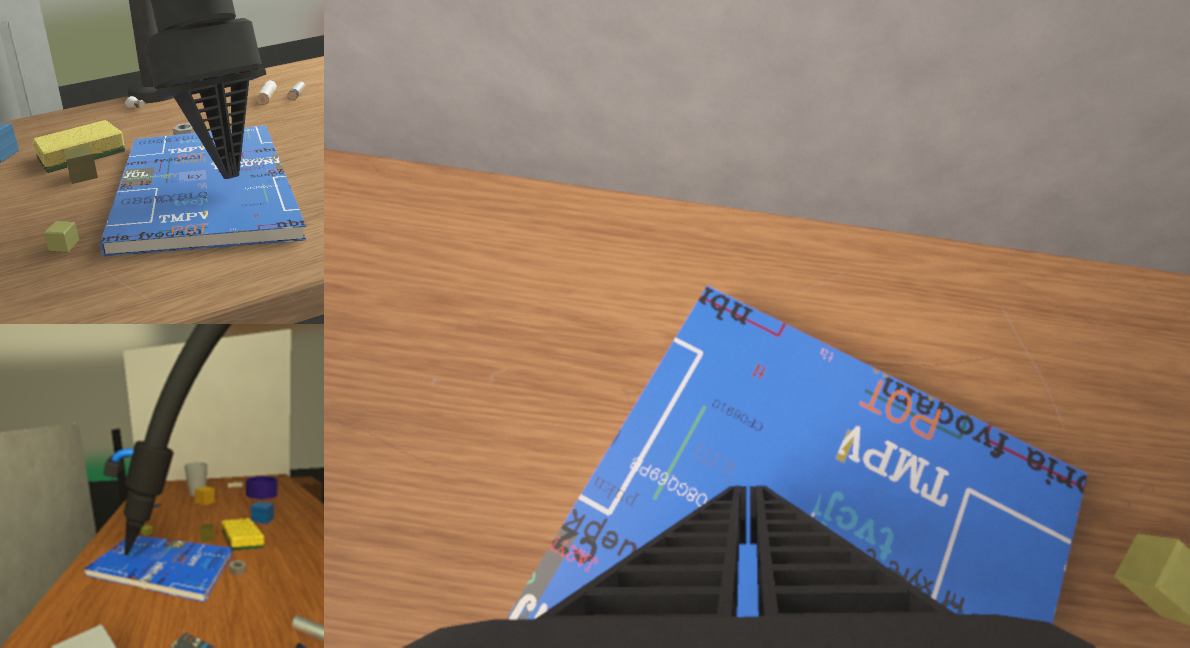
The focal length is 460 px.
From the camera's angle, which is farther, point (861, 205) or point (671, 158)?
point (861, 205)

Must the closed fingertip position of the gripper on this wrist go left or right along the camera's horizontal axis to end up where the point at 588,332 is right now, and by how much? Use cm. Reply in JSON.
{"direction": "left", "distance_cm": 6.6}

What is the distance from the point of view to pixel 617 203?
20.7 centimetres

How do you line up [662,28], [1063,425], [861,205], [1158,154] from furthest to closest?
1. [861,205]
2. [1158,154]
3. [662,28]
4. [1063,425]

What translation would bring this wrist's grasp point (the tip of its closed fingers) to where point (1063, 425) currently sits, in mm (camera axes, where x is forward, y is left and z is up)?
(43, -127, 13)

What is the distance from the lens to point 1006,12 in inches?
13.51

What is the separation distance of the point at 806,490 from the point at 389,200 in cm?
21.4

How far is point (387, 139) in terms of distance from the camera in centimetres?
59.0

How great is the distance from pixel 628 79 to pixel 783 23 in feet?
0.54

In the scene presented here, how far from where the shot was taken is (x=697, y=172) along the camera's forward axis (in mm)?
571

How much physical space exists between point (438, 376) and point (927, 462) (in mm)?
188

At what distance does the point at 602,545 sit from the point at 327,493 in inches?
4.03

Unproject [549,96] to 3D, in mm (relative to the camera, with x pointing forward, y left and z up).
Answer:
(483, 220, 241)

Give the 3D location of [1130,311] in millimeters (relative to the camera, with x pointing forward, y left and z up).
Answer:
(205, -167, 6)

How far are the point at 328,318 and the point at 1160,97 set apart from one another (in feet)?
1.94

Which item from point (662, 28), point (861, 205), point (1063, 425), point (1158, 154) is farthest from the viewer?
point (861, 205)

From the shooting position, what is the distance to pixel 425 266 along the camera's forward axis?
0.19 m

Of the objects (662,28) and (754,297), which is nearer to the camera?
(754,297)

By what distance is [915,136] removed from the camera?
0.47m

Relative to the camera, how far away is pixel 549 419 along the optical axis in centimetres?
17.4

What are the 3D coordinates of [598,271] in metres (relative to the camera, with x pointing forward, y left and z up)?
(0.195, 0.067, 0.022)

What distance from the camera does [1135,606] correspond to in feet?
0.54

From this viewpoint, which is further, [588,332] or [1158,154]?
[1158,154]

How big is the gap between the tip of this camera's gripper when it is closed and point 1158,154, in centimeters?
55.2

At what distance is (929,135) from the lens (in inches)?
18.39

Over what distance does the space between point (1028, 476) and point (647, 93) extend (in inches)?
18.30
